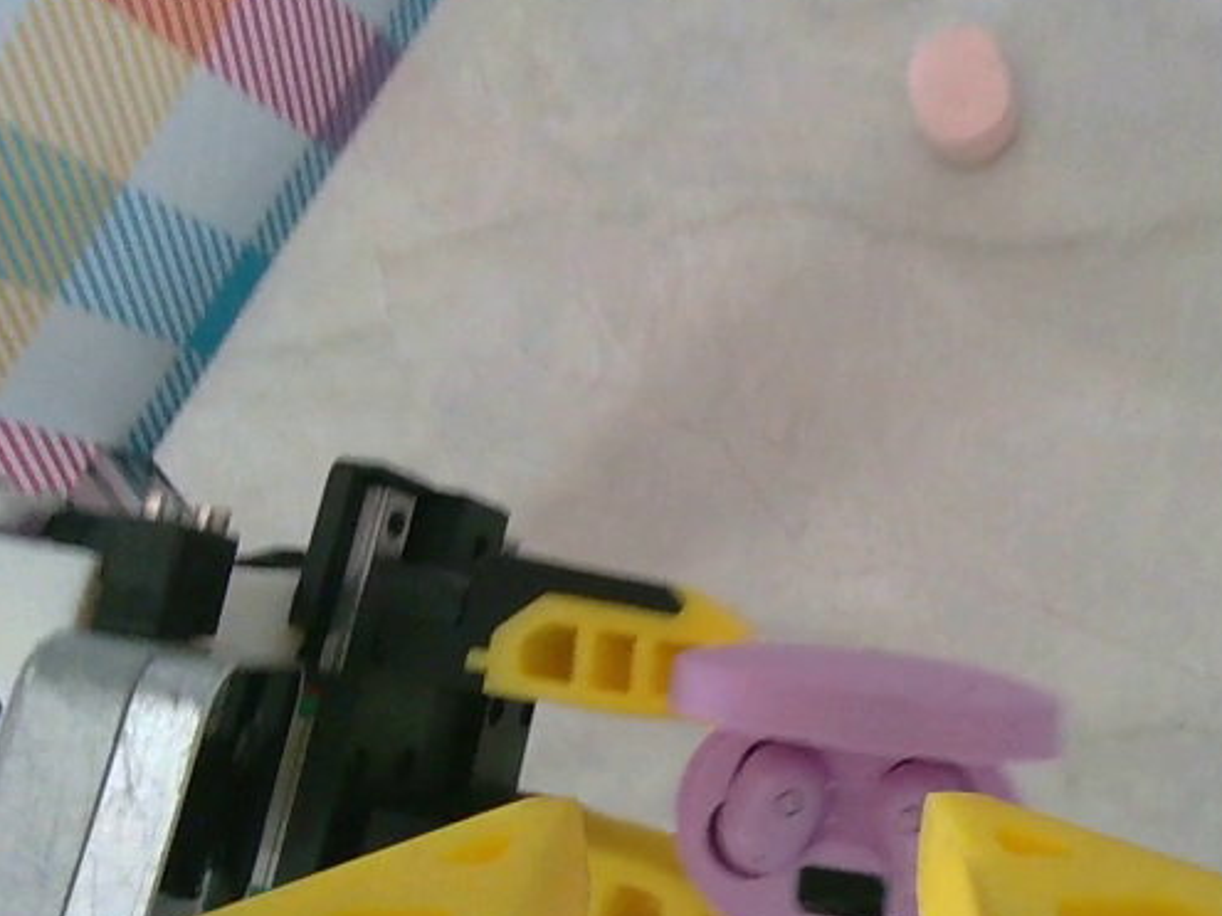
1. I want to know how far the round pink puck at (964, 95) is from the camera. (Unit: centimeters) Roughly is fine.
41 cm.
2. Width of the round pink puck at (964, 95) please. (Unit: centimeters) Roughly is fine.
4 cm.
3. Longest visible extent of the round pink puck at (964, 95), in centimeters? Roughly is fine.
6 cm.
